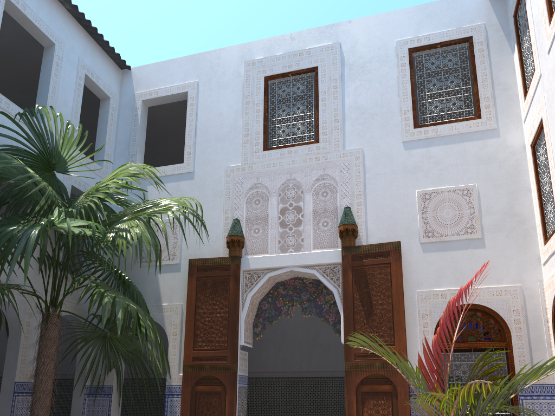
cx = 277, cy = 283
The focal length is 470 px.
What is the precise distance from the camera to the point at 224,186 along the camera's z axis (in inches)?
212

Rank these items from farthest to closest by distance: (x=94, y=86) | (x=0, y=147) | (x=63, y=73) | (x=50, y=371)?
(x=94, y=86), (x=63, y=73), (x=0, y=147), (x=50, y=371)

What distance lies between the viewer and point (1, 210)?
324 inches

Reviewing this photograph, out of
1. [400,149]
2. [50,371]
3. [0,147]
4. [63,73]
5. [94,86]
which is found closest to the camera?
[50,371]

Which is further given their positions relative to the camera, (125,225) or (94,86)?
(94,86)

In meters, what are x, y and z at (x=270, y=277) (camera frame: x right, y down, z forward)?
(-0.07, -0.06, 4.99)

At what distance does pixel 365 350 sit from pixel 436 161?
6.63 ft

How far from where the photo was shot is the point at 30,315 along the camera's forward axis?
4526 millimetres

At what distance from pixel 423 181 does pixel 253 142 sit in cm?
194

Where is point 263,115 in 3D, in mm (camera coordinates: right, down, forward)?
(-165, -1920, 5446)

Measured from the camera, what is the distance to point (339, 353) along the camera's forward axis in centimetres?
732

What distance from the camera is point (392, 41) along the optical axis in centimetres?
519

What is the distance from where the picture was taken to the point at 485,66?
481cm

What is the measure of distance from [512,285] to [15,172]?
439 centimetres

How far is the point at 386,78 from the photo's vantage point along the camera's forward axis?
5105 mm

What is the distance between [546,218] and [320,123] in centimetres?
247

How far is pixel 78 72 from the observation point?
5.43 metres

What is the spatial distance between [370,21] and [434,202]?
2.31 meters

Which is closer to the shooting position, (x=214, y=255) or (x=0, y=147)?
(x=0, y=147)

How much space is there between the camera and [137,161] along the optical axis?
19.2ft

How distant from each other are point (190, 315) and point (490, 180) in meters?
3.26

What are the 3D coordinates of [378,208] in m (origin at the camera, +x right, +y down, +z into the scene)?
(1.01, -0.75, 4.79)

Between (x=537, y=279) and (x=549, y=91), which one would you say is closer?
(x=549, y=91)
